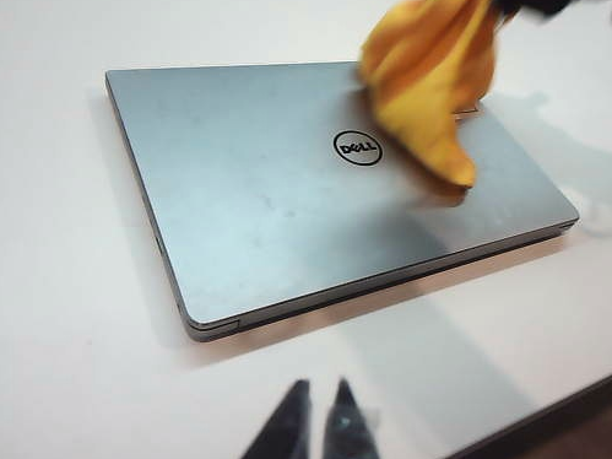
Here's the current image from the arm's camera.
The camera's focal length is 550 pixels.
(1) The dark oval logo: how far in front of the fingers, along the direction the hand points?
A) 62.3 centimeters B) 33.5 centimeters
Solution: B
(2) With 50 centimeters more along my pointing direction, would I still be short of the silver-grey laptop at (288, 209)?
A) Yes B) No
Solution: B
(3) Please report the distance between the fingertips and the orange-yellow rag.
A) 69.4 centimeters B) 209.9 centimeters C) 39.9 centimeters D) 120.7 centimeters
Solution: C
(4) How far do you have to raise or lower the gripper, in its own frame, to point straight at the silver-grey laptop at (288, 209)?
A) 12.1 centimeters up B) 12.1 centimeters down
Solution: B
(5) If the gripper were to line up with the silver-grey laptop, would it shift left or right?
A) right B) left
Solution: B
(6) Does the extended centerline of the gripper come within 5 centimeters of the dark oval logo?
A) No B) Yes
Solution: A
